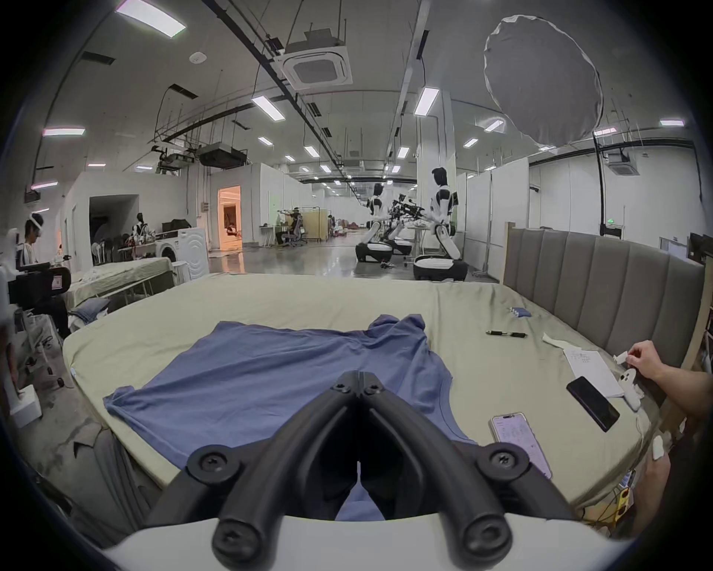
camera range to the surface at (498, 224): 2.688 metres
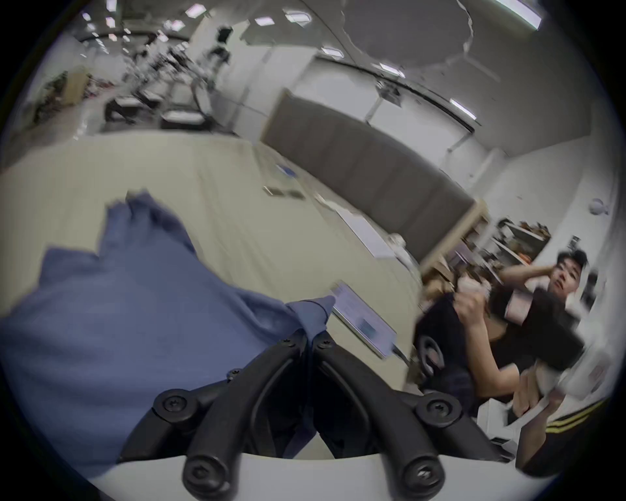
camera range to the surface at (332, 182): 0.760 metres
